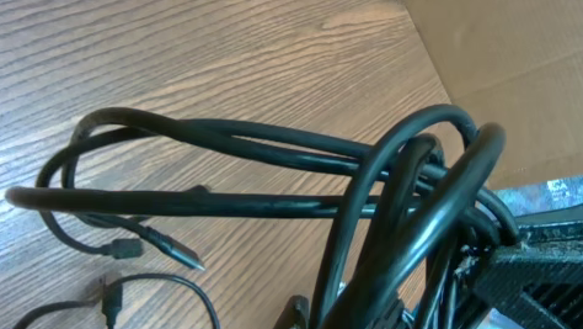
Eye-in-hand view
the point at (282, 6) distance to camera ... 21.6in
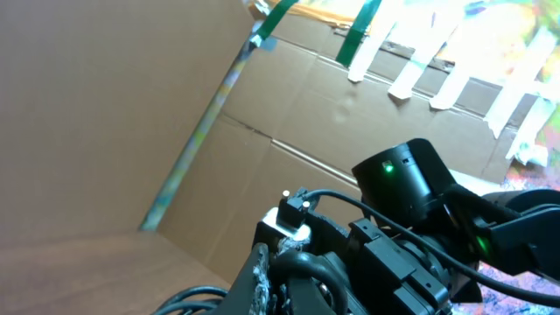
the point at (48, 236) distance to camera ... 23.8in
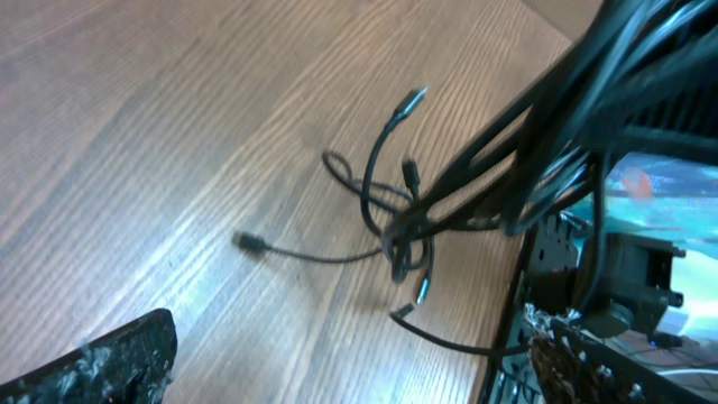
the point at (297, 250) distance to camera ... 15.0in
